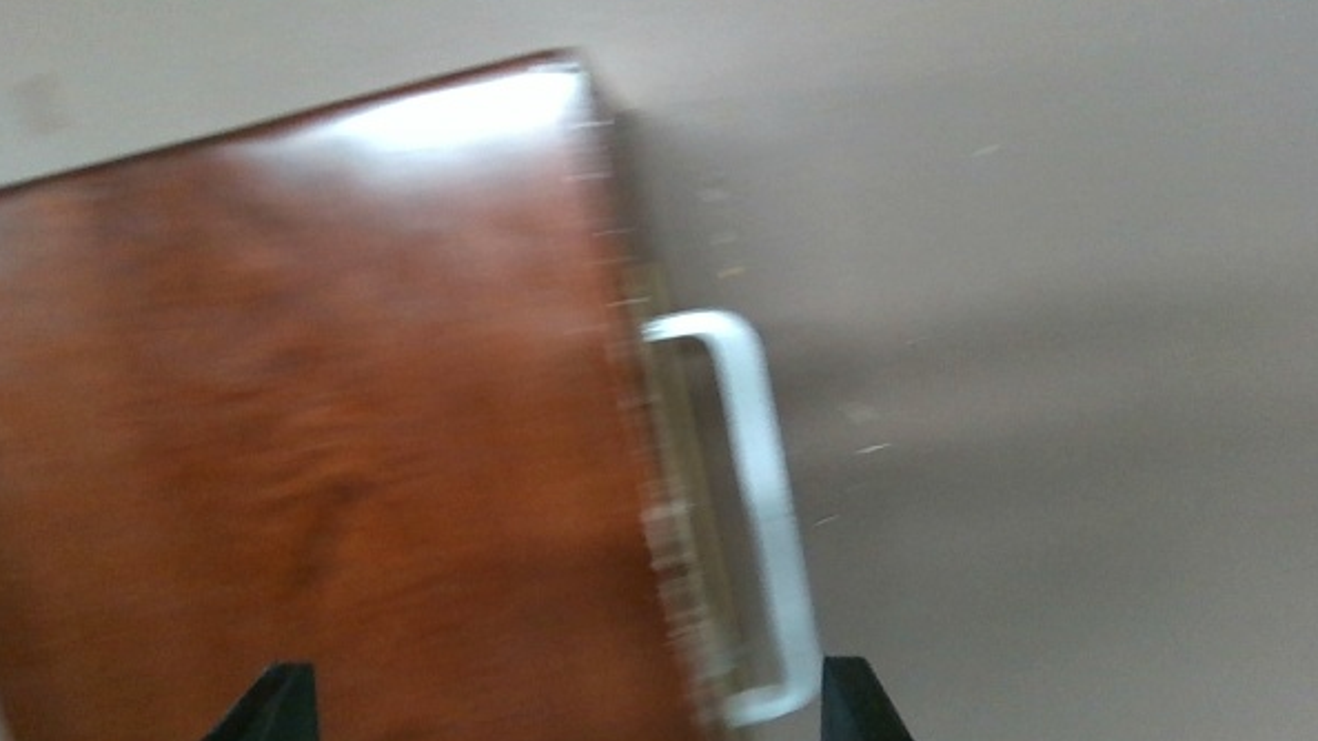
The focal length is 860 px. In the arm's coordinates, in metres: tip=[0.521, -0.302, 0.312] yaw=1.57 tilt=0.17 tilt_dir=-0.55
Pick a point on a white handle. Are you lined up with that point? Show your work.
White handle: pixel (753, 424)
Spot straight below the gripper: (621, 484)
Gap right in the picture ≈ 0.044 m
Gap up in the picture ≈ 0.000 m
Picture right, in the arm's axes = (cos(yaw), sin(yaw)) = (cos(1.57), sin(1.57)) = (0.001, 1.000)
Picture up, in the arm's axes = (-sin(yaw), cos(yaw)) = (-1.000, 0.001)
Move = gap right × picture right + gap up × picture up = 0.044 × (0.001, 1.000) + 0.000 × (-1.000, 0.001) = (0.000, 0.044) m
Goal = tip + move = (0.521, -0.302) + (0.000, 0.044) = (0.521, -0.258) m
Distance to move = √(0.000² + 0.044²) = 0.044 m
Lined up (within 0.02 m)? 0.044 ≥ 0.02, so no
